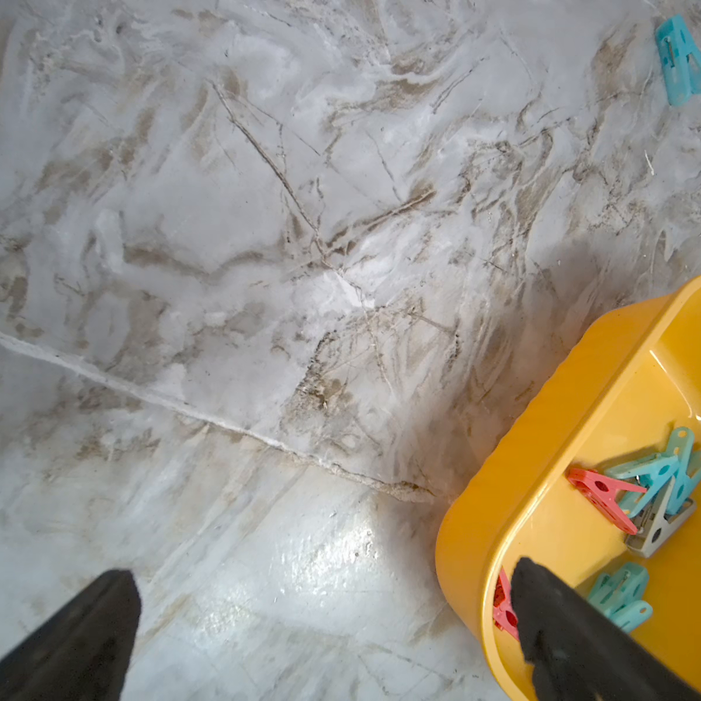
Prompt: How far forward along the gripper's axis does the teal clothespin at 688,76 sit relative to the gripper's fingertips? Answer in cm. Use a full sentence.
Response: Looking down the gripper's axis, the fingertips are behind the teal clothespin at 688,76 by 28.0 cm.

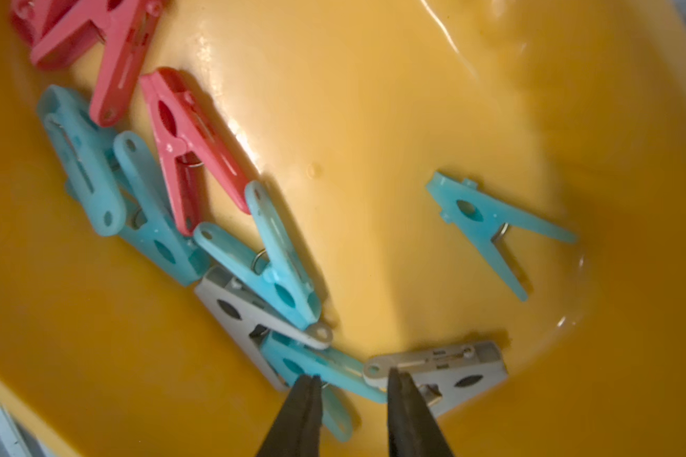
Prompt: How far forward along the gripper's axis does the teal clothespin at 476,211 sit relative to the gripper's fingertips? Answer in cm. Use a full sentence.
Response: Looking down the gripper's axis, the fingertips are behind the teal clothespin at 476,211 by 5.2 cm.

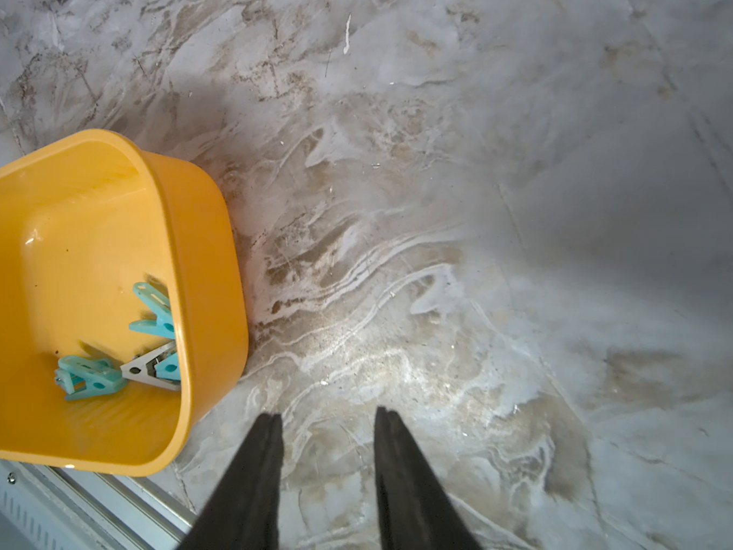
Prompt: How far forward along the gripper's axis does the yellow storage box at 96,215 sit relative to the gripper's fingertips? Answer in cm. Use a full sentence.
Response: Looking down the gripper's axis, the fingertips are behind the yellow storage box at 96,215 by 18.6 cm.

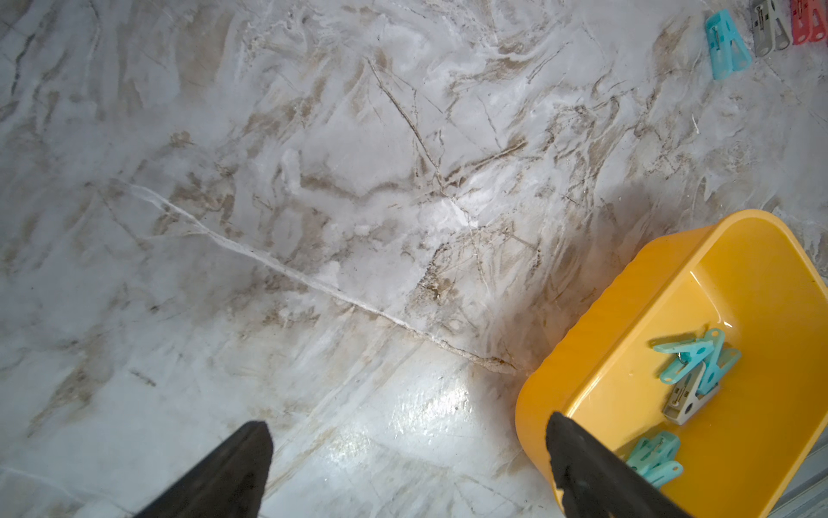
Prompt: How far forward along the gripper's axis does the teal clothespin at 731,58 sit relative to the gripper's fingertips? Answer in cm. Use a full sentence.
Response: Looking down the gripper's axis, the fingertips are behind the teal clothespin at 731,58 by 26.2 cm.

